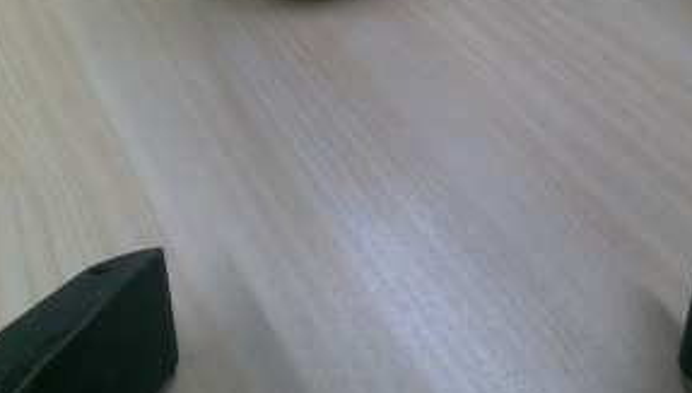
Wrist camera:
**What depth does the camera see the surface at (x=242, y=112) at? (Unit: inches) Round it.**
7

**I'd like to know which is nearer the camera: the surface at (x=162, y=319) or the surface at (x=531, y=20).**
surface at (x=162, y=319)

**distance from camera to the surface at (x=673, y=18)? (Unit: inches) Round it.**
7

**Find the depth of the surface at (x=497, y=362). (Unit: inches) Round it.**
5

